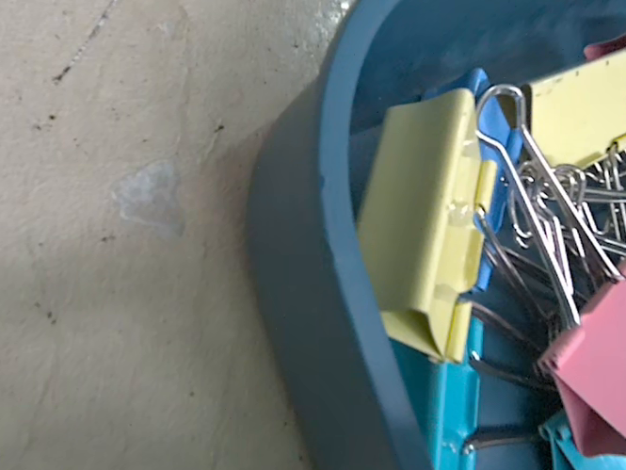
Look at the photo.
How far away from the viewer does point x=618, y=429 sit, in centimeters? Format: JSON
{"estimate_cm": 16.1}

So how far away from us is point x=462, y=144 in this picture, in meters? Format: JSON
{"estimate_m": 0.139}

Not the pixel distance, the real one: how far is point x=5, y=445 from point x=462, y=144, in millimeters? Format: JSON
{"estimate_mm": 109}

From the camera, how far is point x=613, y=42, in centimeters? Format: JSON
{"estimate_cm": 21.5}

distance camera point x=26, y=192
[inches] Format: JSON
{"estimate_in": 5.5}

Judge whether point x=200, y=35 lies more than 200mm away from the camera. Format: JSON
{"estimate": false}

